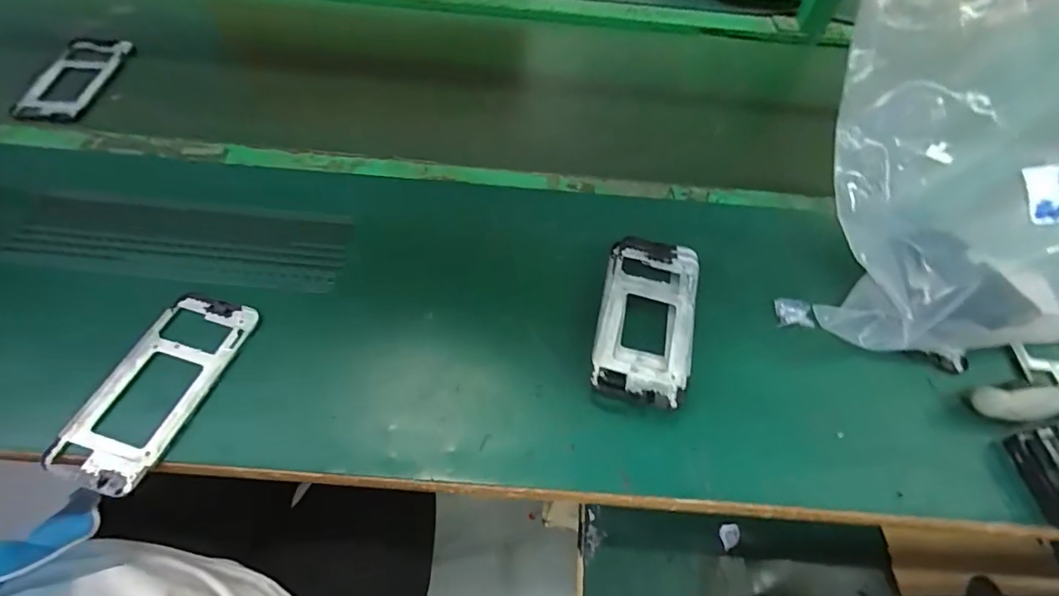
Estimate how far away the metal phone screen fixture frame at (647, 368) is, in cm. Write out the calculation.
Edges: (663, 243), (635, 399)
Physical span ≈ 14.0 cm
Span in the image = √((663 - 635)² + (399 - 243)²) = 158 px
Focal length ≈ 490 px
Depth = focal length × physical span / span in the image = 490 × 14.0 / 158 = 43.4 cm
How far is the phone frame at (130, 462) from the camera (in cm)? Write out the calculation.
Edges: (232, 303), (77, 483)
Physical span ≈ 18.5 cm
Span in the image = √((232 - 77)² + (483 - 303)²) = 238 px
Depth = focal length × physical span / span in the image = 490 × 18.5 / 238 = 38.1 cm
